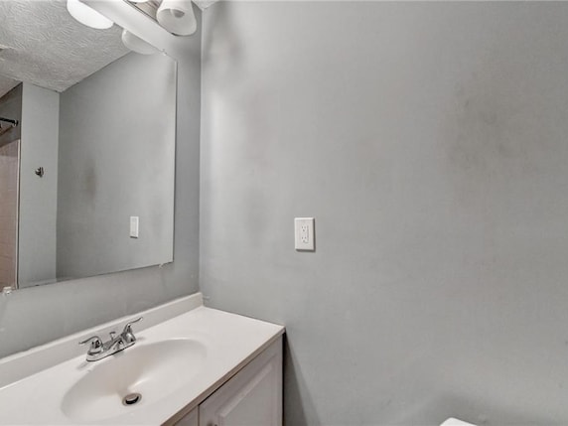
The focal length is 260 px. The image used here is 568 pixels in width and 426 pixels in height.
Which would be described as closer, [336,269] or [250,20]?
[336,269]

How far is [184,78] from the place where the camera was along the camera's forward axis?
1.26 metres

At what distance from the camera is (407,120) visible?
830 millimetres

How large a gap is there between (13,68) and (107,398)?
1035mm

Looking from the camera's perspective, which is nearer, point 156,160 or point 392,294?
point 392,294

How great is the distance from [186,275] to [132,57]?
983mm

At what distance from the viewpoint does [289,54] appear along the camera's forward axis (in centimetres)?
106

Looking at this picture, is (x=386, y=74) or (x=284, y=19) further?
(x=284, y=19)

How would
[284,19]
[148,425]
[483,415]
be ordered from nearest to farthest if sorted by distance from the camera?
[148,425] → [483,415] → [284,19]

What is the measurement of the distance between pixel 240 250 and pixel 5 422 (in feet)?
2.59

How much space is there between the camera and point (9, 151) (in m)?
0.76

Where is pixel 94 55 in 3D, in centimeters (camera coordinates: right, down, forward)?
(-70, -58, 96)

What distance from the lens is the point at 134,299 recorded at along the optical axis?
1.04 meters

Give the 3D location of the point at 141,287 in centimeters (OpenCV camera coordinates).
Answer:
(-59, 31, 107)

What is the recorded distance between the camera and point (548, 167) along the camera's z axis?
65 centimetres

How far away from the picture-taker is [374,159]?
883 mm

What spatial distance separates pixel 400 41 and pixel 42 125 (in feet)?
3.91

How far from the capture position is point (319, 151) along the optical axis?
991mm

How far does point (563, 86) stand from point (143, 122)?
4.56 feet

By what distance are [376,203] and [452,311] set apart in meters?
0.39

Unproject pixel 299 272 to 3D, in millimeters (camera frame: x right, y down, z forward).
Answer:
(61, 237, 1030)

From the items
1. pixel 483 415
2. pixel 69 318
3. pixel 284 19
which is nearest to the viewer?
pixel 483 415

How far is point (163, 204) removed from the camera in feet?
3.84
